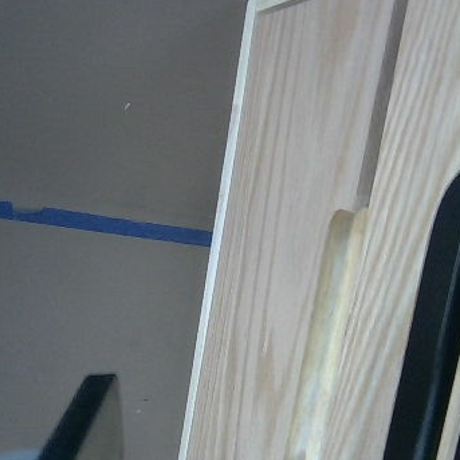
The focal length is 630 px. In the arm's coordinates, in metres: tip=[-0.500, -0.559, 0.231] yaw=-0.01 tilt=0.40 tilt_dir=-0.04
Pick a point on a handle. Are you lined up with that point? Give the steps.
Handle: pixel (452, 365)
Spot straight below the gripper: (134, 228)
Error right in the image ≈ 0.025 m
Error up in the image ≈ 0.012 m (measured in the arm's xy plane; from this camera angle, the point appears below the landing spot)
Image right, in the arm's axes = (cos(yaw), sin(yaw)) = (cos(-0.01), sin(-0.01)) = (1.000, -0.010)
Image up, in the arm's axes = (-sin(yaw), cos(yaw)) = (0.010, 1.000)
Move = error right × image right + error up × image up = 0.025 × (1.000, -0.010) + 0.012 × (0.010, 1.000) = (0.025, 0.012) m
Goal = tip + move = (-0.500, -0.559) + (0.025, 0.012) = (-0.475, -0.547) m
Length of the move = √(0.025² + 0.012²) = 0.028 m
Lined up (within 0.02 m)? 0.028 ≥ 0.02, so no
